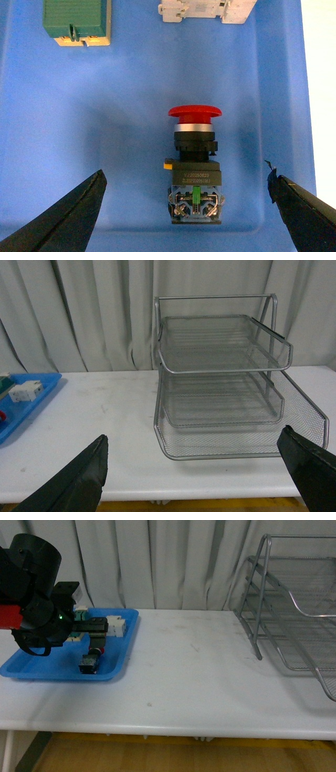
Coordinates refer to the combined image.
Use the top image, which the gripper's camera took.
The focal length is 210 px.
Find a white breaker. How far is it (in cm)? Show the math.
Location: (207, 9)
Edges: (158, 11), (250, 11)
Size in pixels = 250 - 158 = 92 px
Physical size ~ 7.6 cm
Distance = focal length * physical size / size in pixels = 210 * 7.6 / 92 = 17.3 cm
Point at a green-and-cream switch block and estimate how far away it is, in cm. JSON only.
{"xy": [76, 21], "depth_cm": 15.0}
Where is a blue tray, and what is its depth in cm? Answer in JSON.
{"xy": [105, 131], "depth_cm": 17.0}
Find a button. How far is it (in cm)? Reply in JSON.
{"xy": [194, 163], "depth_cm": 13.4}
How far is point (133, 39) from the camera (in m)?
0.182
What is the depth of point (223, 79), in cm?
17.7
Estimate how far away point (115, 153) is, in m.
0.167
